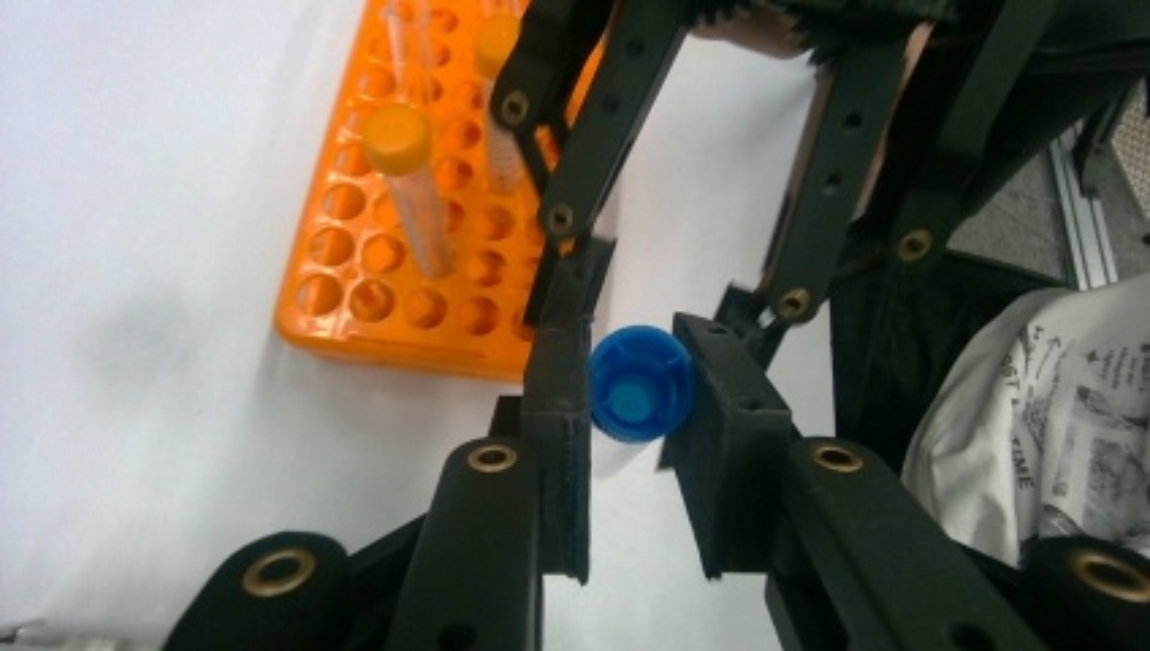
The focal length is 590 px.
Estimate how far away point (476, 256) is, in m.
0.26
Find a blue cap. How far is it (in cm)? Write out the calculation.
Pixel: (641, 359)
Edge pixels: (642, 326), (642, 440)
Apparent span = 440 - 326 = 114 px
Actual span ≈ 1.8 cm
Depth = focal length × actual span / apparent span = 590 × 1.8 / 114 = 9.3 cm
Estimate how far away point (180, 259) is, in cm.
29.8
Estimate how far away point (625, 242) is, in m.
0.32
